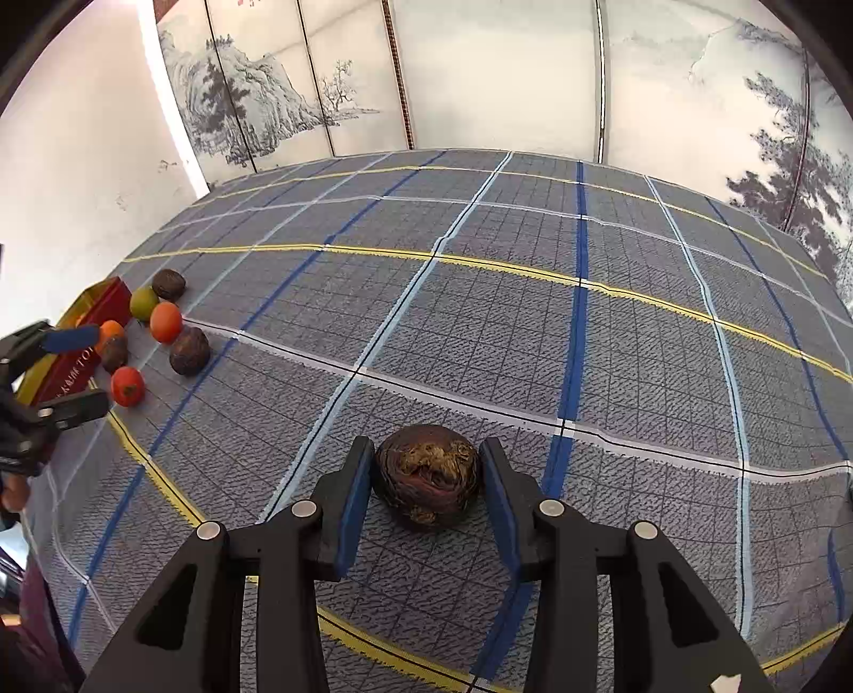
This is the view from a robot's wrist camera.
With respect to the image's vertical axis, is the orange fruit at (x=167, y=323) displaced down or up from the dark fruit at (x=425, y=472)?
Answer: up
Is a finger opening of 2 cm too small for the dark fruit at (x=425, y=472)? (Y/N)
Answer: Y
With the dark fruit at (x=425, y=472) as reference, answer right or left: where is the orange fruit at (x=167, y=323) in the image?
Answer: left
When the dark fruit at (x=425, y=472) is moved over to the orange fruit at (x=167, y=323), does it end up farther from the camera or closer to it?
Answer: farther
